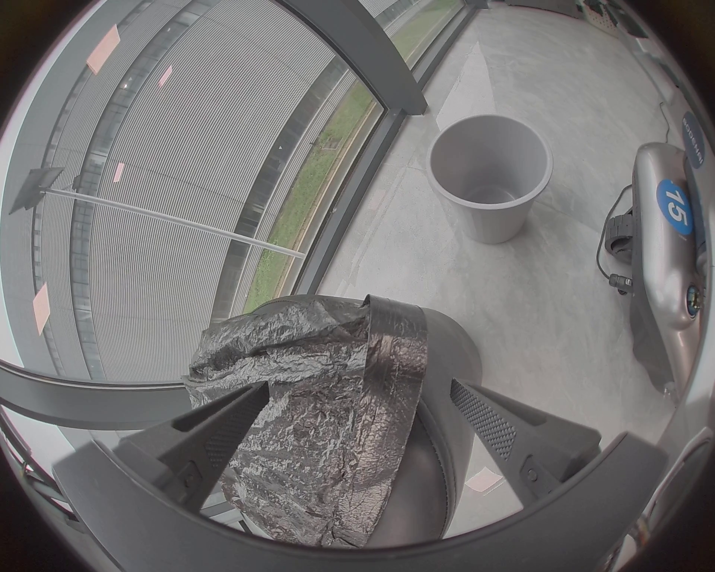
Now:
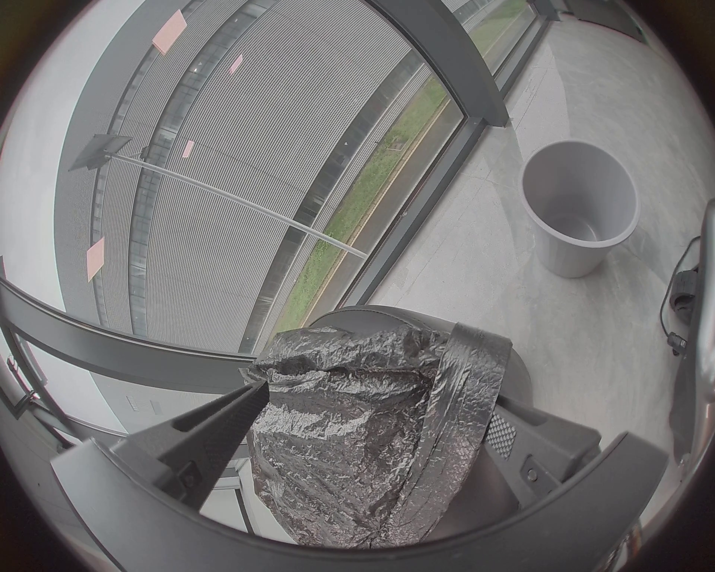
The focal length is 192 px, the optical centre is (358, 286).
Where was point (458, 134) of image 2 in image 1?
[379, 127]
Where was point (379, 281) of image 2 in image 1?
[320, 279]
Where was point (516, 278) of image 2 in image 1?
[445, 253]
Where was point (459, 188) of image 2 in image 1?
[383, 178]
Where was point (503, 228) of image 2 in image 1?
[426, 209]
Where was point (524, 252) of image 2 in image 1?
[449, 228]
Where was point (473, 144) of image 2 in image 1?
[394, 134]
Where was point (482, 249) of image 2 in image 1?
[410, 232]
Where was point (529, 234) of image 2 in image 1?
[451, 211]
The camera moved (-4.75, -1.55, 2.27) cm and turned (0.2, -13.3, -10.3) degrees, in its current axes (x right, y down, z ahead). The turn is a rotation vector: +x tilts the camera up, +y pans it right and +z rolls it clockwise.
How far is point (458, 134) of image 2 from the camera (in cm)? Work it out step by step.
In image 1: (379, 127)
Lens distortion: too large to triangulate
Estimated depth: about 57.7 cm
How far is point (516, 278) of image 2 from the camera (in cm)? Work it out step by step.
In image 1: (445, 253)
Lens distortion: too large to triangulate
Estimated depth: about 41.2 cm
